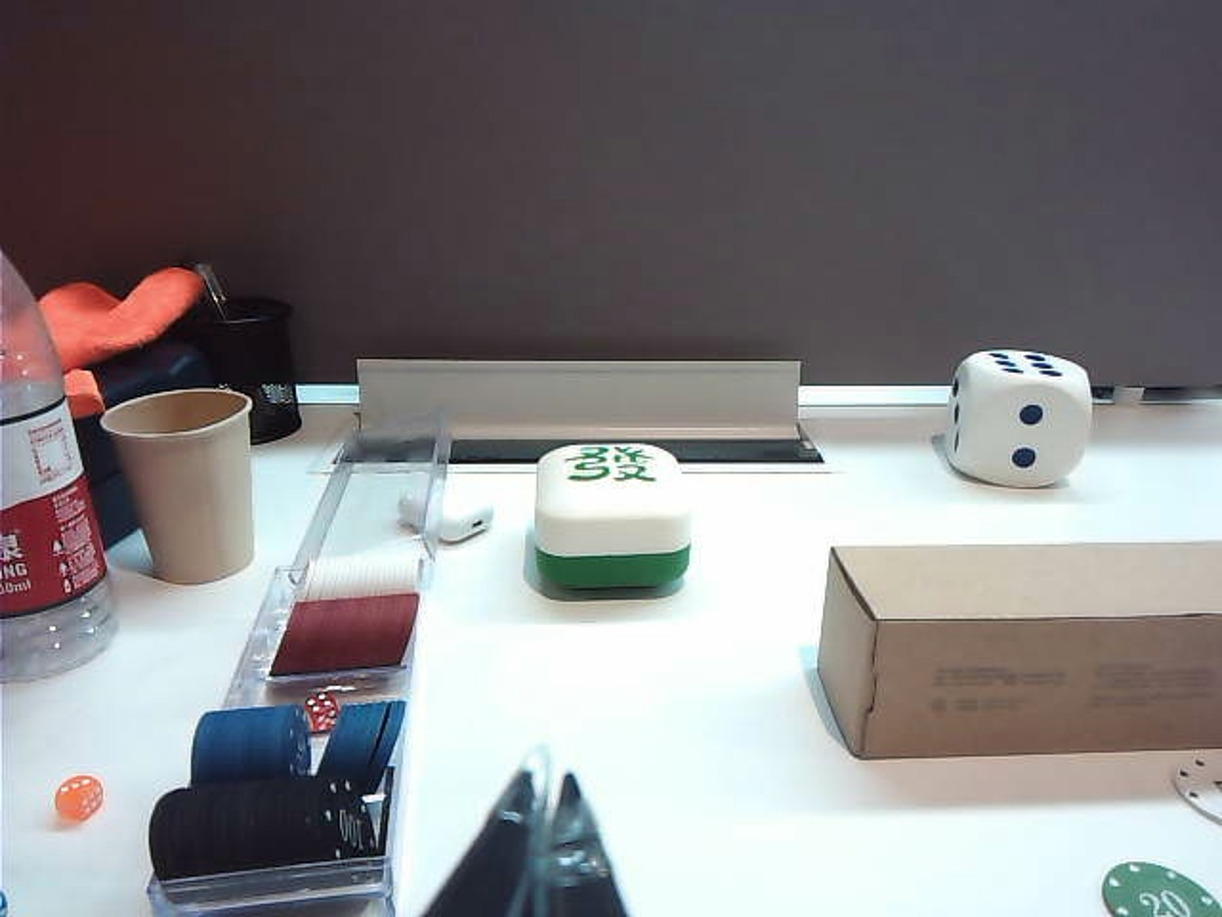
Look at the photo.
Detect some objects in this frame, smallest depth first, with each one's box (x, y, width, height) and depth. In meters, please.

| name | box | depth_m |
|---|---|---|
| poker chip | [149, 776, 229, 103] | 0.279 |
| poker chip | [191, 705, 120, 80] | 0.313 |
| poker chip | [317, 701, 90, 92] | 0.315 |
| small orange die | [55, 774, 48, 47] | 0.328 |
| brown cardboard box | [817, 543, 405, 215] | 0.350 |
| small red die | [304, 692, 36, 42] | 0.371 |
| clear plastic bottle | [0, 252, 116, 430] | 0.399 |
| beige paper cup | [101, 390, 153, 195] | 0.454 |
| white earbud | [399, 491, 96, 52] | 0.538 |
| orange cloth | [40, 267, 164, 151] | 0.593 |
| clear plastic chip tray | [147, 416, 302, 501] | 0.602 |
| large white die | [945, 350, 147, 137] | 0.607 |
| black mesh pen holder | [191, 298, 111, 147] | 0.661 |

